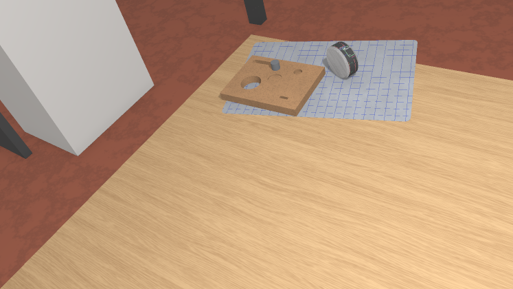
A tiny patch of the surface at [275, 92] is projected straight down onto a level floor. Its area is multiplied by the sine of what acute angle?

90°

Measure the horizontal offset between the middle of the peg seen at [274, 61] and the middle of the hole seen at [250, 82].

78mm

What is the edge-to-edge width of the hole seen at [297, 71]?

22mm

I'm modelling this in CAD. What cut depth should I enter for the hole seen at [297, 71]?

8mm

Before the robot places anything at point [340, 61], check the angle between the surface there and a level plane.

89°

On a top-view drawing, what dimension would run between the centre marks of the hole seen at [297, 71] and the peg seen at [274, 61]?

62mm

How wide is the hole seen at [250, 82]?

53mm

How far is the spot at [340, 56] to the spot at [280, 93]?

164mm

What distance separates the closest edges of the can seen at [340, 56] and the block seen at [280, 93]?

12mm

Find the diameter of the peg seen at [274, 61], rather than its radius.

22mm

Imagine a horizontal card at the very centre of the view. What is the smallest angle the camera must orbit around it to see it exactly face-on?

46°

